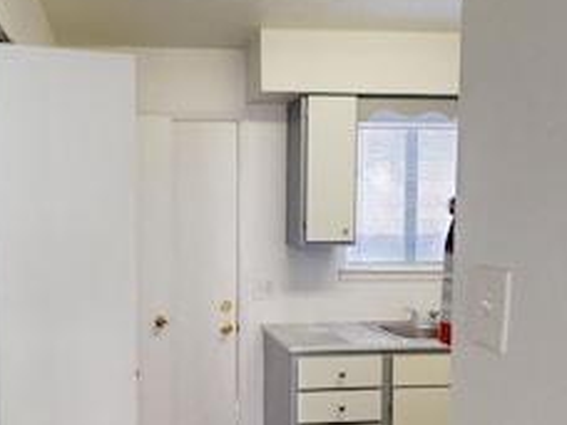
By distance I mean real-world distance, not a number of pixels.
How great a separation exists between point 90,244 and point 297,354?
1346 millimetres

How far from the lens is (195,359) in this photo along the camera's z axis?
10.6ft

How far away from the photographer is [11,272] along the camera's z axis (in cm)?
165

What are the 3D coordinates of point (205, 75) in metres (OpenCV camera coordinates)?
(-0.46, -0.74, 3.27)

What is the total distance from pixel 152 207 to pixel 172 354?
817 mm

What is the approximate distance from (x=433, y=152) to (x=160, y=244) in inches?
61.6

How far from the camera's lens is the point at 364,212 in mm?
3432

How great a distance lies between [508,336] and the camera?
2.98ft

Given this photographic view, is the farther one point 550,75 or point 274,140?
point 274,140

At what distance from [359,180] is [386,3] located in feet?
3.06

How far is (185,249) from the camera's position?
324cm

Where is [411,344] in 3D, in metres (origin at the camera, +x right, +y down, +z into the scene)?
(0.56, 0.63, 2.95)

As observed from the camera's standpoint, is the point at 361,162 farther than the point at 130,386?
Yes

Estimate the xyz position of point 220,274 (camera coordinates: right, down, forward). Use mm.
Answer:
(-381, 351, 3287)

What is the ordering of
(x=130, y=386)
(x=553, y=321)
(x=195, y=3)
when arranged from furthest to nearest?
(x=195, y=3) → (x=130, y=386) → (x=553, y=321)

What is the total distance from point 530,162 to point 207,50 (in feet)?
8.60

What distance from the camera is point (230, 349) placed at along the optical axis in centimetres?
329

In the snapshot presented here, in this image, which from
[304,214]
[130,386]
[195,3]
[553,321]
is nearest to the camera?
[553,321]

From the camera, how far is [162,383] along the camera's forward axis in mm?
3136

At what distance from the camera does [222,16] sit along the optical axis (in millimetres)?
2768

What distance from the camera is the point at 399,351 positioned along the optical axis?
2909 millimetres

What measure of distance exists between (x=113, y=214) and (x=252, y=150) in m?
1.62

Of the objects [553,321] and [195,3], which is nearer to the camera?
[553,321]
